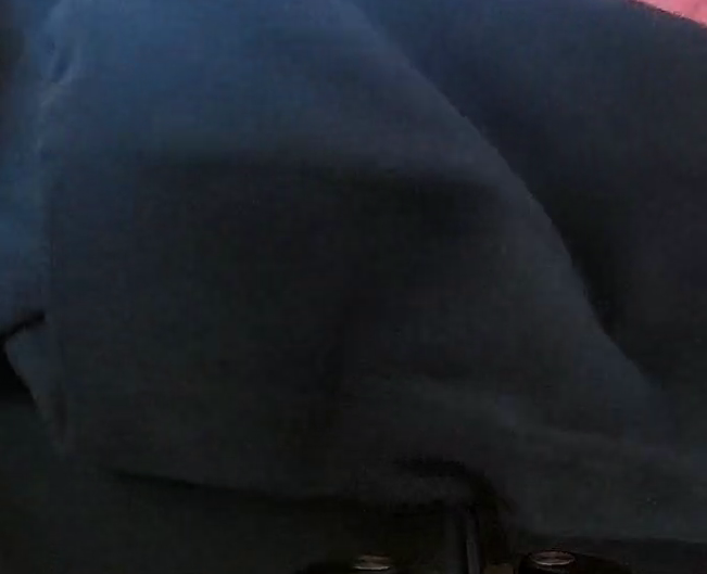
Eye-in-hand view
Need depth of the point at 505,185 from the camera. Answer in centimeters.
17.6cm
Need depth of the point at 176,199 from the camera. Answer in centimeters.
19.2cm
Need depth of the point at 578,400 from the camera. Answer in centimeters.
16.7cm
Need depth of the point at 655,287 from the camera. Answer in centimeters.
16.8cm
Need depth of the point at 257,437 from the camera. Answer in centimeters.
19.1cm
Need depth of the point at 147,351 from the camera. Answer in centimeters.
19.4cm
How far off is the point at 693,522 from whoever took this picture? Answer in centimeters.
15.4cm
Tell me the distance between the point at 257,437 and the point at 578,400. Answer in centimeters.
7.6cm
